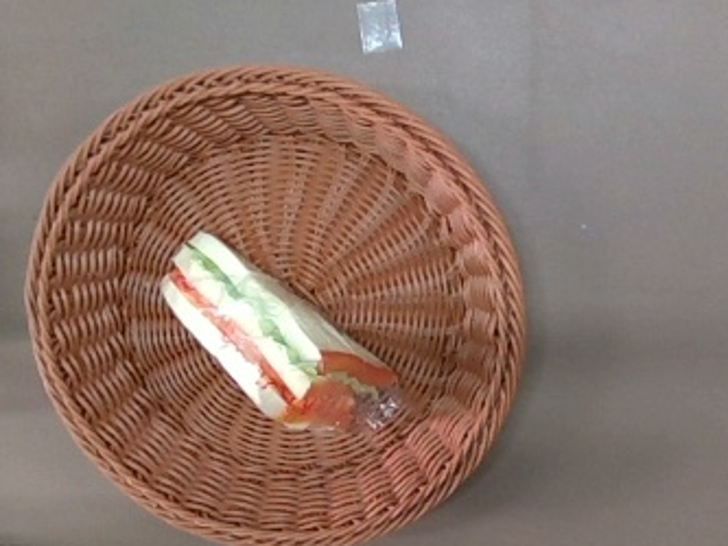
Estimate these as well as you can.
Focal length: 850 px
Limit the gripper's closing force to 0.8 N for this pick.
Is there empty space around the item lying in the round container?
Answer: Yes, there is.
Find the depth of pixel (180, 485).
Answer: approximately 555 millimeters
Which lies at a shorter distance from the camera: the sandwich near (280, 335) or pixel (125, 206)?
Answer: the sandwich near (280, 335)
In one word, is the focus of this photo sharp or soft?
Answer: Soft
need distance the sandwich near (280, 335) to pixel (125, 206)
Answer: approximately 152 millimeters
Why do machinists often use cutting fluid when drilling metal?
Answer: It cools and lubricates the drill bit, which helps it cut cleanly and last longer.
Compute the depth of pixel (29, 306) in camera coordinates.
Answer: approximately 539 millimeters
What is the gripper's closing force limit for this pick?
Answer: 0.8 N
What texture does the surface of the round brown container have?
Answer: It has a woven, wicker-like texture.
